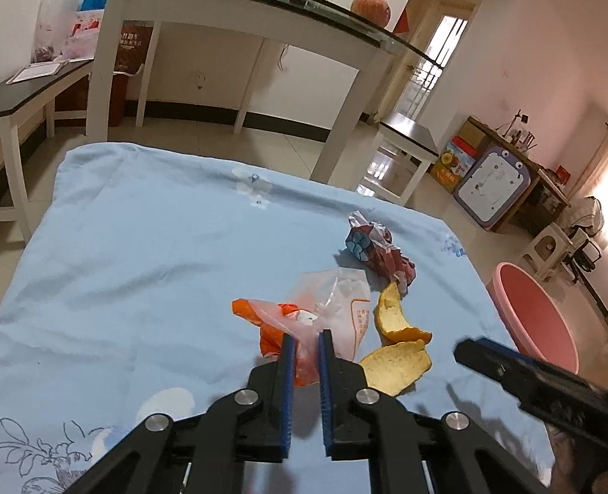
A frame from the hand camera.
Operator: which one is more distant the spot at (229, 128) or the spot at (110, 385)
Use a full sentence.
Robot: In terms of distance to the camera, between the spot at (229, 128) and the spot at (110, 385) the larger belongs to the spot at (229, 128).
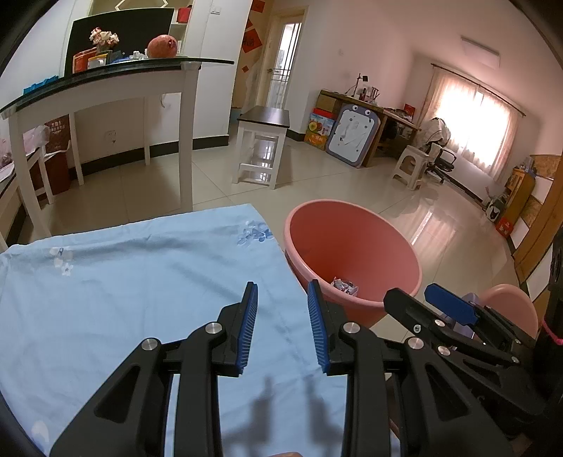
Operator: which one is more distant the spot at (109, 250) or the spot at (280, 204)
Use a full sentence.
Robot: In terms of distance to the camera, between the spot at (109, 250) and the spot at (280, 204) the larger belongs to the spot at (280, 204).
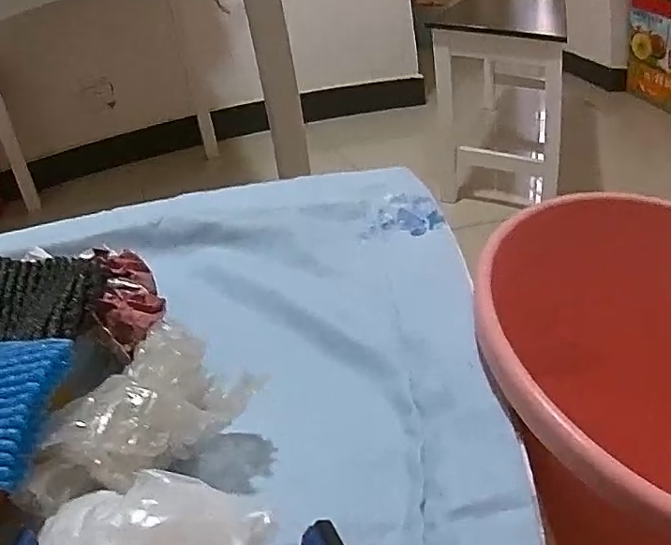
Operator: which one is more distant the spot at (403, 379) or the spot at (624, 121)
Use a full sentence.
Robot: In terms of distance to the camera, between the spot at (403, 379) and the spot at (624, 121) the larger belongs to the spot at (624, 121).
